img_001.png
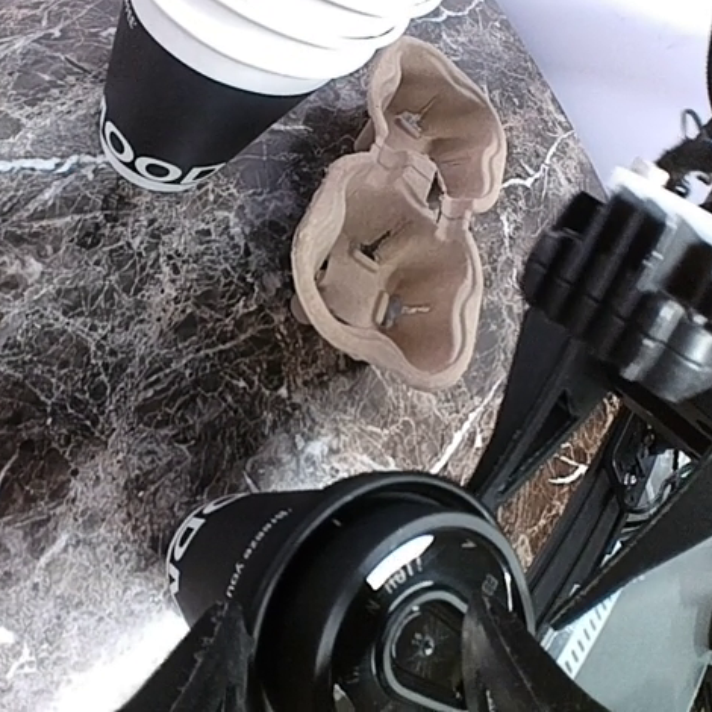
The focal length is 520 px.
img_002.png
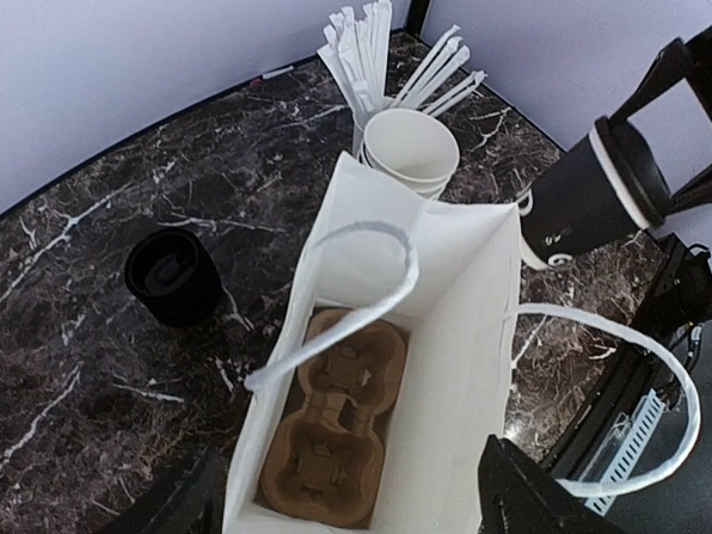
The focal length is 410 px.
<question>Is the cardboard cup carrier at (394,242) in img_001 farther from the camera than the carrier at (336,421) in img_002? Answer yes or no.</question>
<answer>No.</answer>
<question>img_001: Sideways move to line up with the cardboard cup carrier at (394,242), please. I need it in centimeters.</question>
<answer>2.3 cm right.</answer>
